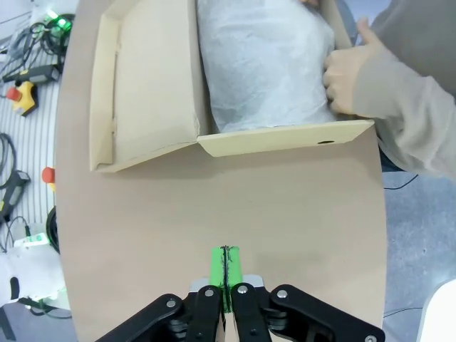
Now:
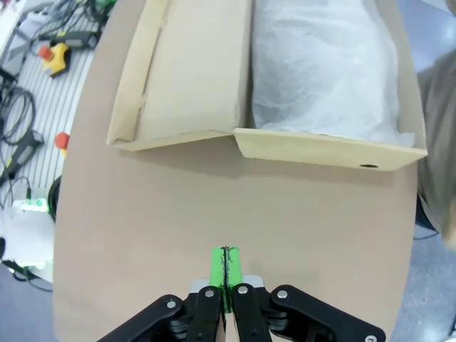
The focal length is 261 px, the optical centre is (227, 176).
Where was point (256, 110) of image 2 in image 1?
[216, 114]
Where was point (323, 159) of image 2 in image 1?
[285, 145]
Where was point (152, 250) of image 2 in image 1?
[151, 257]
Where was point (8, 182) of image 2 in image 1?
[6, 225]
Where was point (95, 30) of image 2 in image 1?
[56, 62]
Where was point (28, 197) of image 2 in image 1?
[28, 235]
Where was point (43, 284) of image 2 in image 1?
[61, 313]
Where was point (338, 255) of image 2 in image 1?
[317, 227]
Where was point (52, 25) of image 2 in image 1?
[13, 64]
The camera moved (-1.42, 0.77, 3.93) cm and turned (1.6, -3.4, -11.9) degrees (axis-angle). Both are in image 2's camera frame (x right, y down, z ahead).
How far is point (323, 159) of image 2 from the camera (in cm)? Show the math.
Same point in image 1: (285, 145)
Lens distortion: too large to triangulate
Estimated depth ≈ 31.4 cm
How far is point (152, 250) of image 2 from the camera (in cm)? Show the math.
Same point in image 1: (151, 257)
Lens distortion: too large to triangulate
Estimated depth ≈ 36.7 cm
